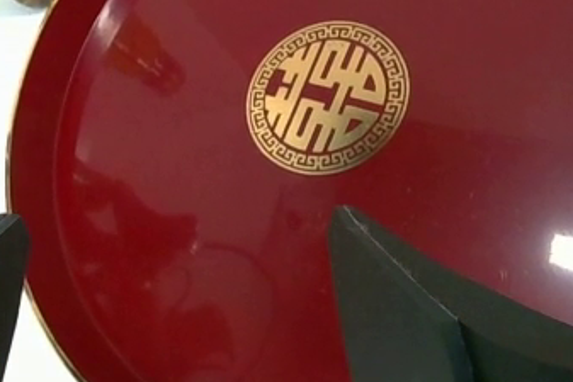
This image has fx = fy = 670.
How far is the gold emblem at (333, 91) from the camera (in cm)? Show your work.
True size ≈ 7.0 cm
Endpoints: (268, 157), (387, 38)
Size in the image = √((387 − 268)² + (157 − 38)²) = 168 px
Depth = focal length × true size ÷ size in the image = 670 × 7.0 ÷ 168 = 27.9 cm
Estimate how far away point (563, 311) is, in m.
0.214
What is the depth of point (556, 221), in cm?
22.5
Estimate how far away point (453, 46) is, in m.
0.265
